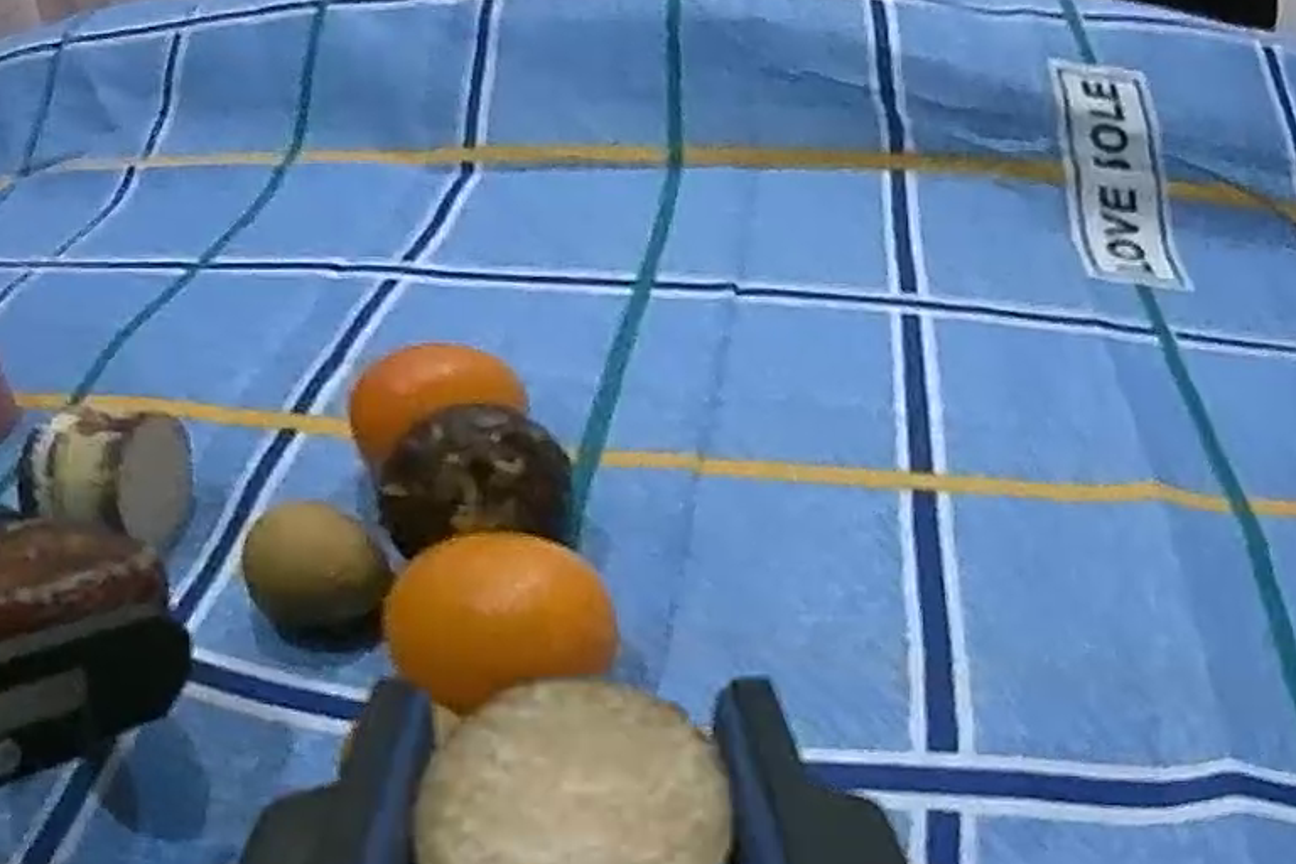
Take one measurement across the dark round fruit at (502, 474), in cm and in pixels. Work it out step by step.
Physical size ≈ 3.8 cm
Opposite edges: (378, 485), (571, 468)
Size in pixels = √((571 - 378)² + (485 - 468)²) = 194 px
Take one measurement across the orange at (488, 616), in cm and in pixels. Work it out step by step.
Physical size ≈ 3.8 cm
Opposite edges: (389, 644), (604, 584)
Size in pixels = √((604 - 389)² + (644 - 584)²) = 223 px
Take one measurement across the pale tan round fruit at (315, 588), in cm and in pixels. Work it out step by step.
Physical size ≈ 2.7 cm
Opposite edges: (315, 502), (315, 637)
Size in pixels = 637 - 502 = 135 px
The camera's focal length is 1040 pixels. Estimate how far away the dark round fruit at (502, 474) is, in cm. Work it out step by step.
Depth = focal length · physical size / size in pixels = 1040 · 3.8 / 194 = 20.4 cm
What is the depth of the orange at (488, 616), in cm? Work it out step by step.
Depth = focal length · physical size / size in pixels = 1040 · 3.8 / 223 = 17.7 cm
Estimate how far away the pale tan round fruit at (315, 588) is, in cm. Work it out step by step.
Depth = focal length · physical size / size in pixels = 1040 · 2.7 / 135 = 20.8 cm
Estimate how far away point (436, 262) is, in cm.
32.1
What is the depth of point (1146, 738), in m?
0.157
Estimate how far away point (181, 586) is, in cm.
21.6
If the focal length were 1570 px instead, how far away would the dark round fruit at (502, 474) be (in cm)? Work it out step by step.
Depth = focal length · physical size / size in pixels = 1570 · 3.8 / 194 = 30.8 cm
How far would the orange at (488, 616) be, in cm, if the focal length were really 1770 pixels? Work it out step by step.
Depth = focal length · physical size / size in pixels = 1770 · 3.8 / 223 = 30.2 cm
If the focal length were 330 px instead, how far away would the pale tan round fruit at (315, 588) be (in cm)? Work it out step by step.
Depth = focal length · physical size / size in pixels = 330 · 2.7 / 135 = 6.6 cm
